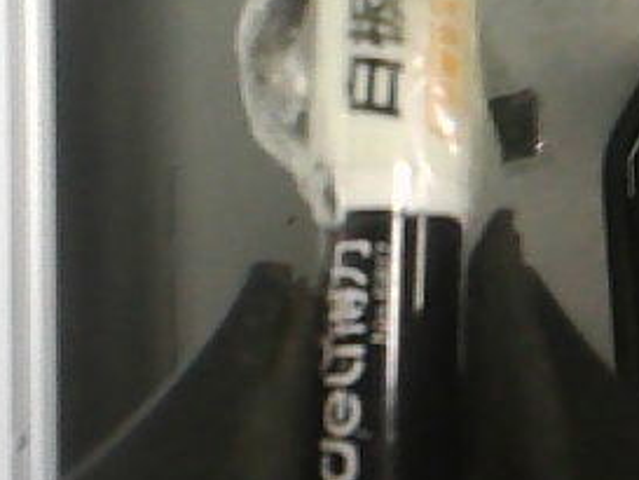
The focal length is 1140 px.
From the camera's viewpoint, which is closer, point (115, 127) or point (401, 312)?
point (401, 312)

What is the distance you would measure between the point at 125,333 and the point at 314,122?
1.023 m

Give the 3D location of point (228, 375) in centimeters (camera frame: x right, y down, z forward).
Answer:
(-0.7, 1.1, 9.8)

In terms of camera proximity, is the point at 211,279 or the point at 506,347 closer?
the point at 506,347

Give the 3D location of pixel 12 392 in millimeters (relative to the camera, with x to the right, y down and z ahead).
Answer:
(-106, 51, 419)

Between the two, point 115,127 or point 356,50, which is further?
point 115,127

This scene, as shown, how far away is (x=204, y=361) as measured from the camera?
0.333ft

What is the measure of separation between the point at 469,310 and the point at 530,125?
0.955m

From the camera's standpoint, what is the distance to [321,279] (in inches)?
4.57

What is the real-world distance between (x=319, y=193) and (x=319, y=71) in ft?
0.044

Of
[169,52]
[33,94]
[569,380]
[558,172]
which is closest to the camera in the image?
[569,380]

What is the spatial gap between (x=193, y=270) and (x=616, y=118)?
42.1cm

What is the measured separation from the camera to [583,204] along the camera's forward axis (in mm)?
1037

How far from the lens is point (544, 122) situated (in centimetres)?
104.5

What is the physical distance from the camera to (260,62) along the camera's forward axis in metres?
0.128

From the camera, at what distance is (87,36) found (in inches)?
44.37

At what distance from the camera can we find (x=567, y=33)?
104.2 cm

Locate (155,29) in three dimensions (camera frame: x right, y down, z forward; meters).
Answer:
(-0.160, -0.205, 1.115)

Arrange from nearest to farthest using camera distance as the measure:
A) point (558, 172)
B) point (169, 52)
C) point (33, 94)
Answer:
point (33, 94) < point (558, 172) < point (169, 52)

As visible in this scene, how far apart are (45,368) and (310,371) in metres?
0.331

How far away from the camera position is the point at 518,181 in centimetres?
105.0

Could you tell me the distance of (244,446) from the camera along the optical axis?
86mm

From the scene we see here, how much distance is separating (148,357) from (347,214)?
3.351 ft
